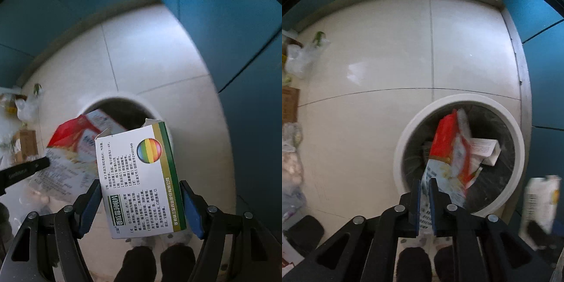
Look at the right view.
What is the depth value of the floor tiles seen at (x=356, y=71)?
16.2 inches
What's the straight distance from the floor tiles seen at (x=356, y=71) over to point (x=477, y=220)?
21.8 inches
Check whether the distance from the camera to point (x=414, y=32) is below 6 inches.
no
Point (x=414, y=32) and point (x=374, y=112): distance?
14.3 inches
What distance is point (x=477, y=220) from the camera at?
2.6 inches
